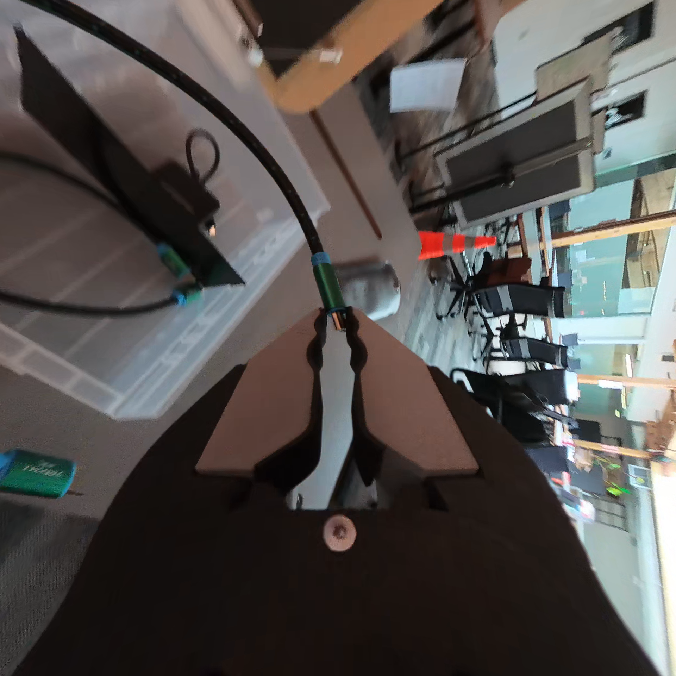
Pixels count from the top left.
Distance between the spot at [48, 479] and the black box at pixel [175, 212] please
Around 215 mm.
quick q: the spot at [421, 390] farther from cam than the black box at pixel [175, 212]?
No.
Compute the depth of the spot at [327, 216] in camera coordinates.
Around 487 mm.
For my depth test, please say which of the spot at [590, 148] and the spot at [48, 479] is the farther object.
The spot at [590, 148].
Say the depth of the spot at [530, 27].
Around 4348 mm.
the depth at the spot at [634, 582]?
Around 3973 mm.
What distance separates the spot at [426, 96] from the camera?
Around 1924 mm.
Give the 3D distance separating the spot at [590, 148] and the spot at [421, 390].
Around 859 mm.
